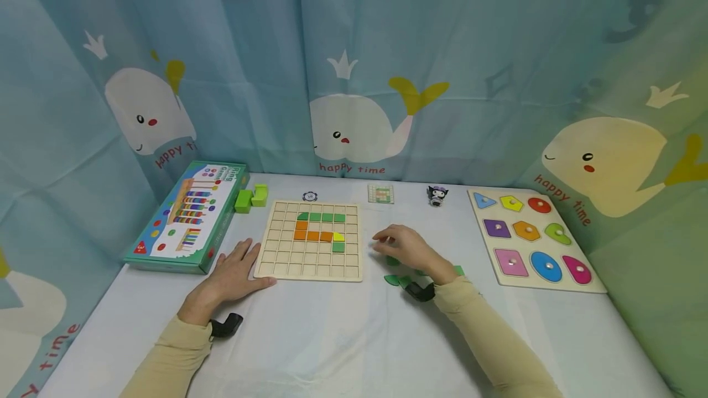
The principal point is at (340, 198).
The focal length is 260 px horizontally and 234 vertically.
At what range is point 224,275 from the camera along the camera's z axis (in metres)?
0.46

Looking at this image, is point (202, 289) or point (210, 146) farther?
point (210, 146)

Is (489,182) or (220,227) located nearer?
(220,227)

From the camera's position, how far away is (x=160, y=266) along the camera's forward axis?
0.51 m

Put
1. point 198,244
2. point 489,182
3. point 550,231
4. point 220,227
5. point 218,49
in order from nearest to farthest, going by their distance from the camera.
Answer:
point 218,49 → point 198,244 → point 220,227 → point 550,231 → point 489,182

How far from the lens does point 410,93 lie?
0.53 m

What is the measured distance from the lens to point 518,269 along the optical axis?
0.57 metres

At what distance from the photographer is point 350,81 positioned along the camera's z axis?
483 millimetres

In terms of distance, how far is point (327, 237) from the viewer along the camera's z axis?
1.981 ft

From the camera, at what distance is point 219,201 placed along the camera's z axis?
1.987ft

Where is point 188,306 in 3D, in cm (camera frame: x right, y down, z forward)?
(-23.4, 18.4, 40.4)

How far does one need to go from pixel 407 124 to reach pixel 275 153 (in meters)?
0.34

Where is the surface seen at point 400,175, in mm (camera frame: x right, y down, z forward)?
(168, -74, 741)

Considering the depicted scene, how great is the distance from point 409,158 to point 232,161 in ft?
1.53

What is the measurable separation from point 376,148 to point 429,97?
170 mm

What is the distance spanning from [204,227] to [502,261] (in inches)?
25.62

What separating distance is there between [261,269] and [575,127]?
2.510 ft

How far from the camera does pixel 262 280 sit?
1.678 feet

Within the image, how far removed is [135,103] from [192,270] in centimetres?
42.9

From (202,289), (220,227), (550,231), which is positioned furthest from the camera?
(550,231)

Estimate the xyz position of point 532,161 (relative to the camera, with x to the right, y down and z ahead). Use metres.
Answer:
(0.510, -0.111, 0.700)

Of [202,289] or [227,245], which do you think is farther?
[227,245]

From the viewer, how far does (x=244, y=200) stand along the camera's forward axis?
64.5 cm
